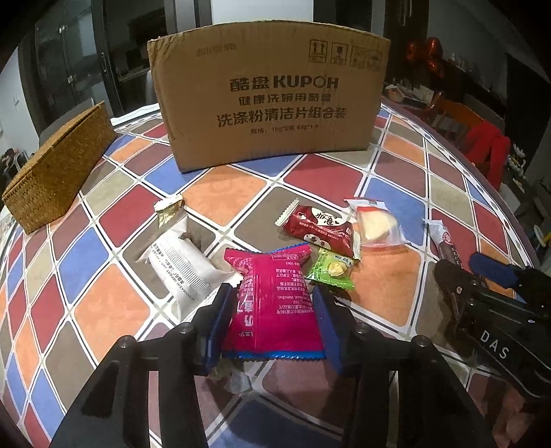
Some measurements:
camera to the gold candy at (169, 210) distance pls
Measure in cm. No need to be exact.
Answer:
It's 17 centimeters away.
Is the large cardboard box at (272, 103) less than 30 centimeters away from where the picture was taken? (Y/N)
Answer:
Y
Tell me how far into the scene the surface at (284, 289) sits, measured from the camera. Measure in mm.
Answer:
Roughly 108 millimeters.
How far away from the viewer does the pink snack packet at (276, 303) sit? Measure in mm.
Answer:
Estimated at 103 millimeters.
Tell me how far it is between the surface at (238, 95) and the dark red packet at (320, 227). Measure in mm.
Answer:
About 136 millimeters apart.
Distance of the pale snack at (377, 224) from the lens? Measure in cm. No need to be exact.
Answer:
It's about 15 centimeters away.
